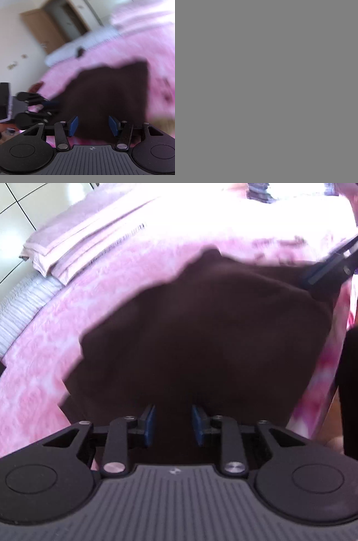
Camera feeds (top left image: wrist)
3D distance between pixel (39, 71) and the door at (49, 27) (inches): 48.1
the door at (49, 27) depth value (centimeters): 209.6
